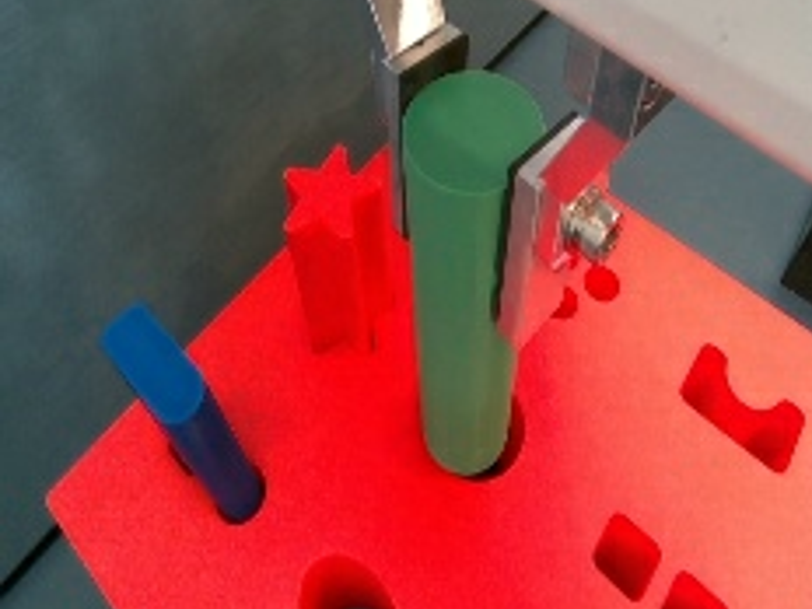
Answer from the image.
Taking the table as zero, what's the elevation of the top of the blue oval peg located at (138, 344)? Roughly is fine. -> 0.10 m
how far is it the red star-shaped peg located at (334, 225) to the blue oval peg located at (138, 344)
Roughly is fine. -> 0.07 m
